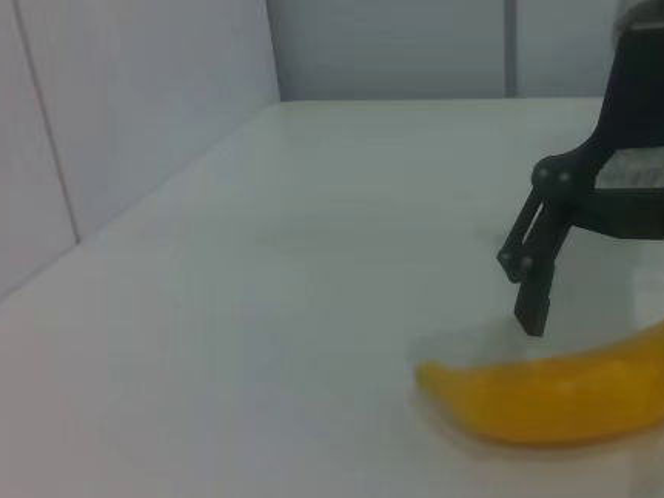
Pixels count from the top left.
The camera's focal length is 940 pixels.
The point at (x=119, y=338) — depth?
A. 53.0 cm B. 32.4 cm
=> A. 53.0 cm
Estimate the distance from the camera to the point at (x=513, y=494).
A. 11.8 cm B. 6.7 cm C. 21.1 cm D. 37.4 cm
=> D. 37.4 cm
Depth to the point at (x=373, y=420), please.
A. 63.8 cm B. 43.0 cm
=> B. 43.0 cm
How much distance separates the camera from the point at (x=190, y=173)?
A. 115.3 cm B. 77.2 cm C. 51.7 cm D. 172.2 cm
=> B. 77.2 cm
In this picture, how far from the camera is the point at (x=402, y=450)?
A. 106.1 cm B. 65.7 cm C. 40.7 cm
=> C. 40.7 cm
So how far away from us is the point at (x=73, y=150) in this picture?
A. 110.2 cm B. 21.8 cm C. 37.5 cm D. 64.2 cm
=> D. 64.2 cm
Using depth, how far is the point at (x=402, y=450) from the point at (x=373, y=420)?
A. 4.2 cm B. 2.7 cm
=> B. 2.7 cm
